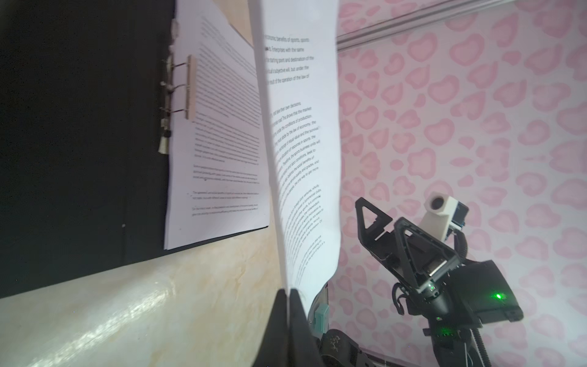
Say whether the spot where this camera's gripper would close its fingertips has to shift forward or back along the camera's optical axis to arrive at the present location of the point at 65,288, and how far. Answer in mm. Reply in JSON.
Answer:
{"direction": "forward", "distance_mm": 65}

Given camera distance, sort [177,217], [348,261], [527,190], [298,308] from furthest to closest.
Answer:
[348,261] → [527,190] → [177,217] → [298,308]

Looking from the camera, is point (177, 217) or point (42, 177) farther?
point (177, 217)

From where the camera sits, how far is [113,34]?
18.5cm

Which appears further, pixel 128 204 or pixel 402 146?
pixel 402 146

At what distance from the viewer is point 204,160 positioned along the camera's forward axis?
0.272 m

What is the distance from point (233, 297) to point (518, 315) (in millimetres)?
401

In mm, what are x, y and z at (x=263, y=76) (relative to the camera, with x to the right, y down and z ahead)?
(-9, -38, 80)

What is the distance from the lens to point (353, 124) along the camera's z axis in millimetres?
704

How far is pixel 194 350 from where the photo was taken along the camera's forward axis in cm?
26.4

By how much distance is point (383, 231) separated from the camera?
1.189ft

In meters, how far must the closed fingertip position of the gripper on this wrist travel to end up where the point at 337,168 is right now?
0.085

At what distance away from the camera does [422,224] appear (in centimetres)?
33.1

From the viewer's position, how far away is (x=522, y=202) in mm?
538

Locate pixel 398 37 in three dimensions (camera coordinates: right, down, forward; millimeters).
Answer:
(338, -410, 616)

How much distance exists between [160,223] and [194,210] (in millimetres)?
42

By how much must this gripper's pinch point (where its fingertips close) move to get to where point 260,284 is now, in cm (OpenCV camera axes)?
(-4.9, 13.1, 29.9)

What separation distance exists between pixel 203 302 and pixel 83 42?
0.284m

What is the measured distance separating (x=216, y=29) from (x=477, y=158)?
702 mm

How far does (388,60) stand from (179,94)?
647mm

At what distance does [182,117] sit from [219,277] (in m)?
0.213

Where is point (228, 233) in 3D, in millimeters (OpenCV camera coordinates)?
(-88, 72, 312)

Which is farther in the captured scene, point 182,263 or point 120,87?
point 182,263

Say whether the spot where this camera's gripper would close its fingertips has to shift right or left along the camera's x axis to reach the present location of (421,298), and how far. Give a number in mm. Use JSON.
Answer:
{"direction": "right", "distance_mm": 210}

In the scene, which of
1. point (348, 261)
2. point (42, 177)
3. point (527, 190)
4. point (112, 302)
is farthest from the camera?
point (348, 261)

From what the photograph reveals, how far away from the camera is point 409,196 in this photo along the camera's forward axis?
2.147ft

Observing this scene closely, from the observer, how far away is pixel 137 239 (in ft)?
0.663
